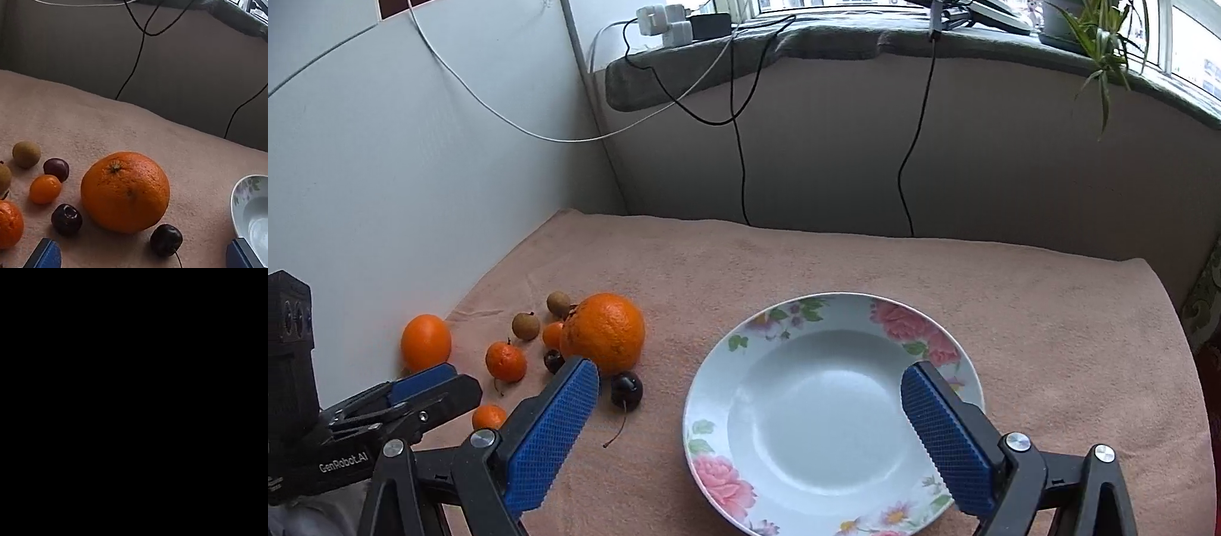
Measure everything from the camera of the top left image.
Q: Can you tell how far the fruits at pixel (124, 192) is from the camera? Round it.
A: 20 cm
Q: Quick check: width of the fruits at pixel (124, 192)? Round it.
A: 7 cm
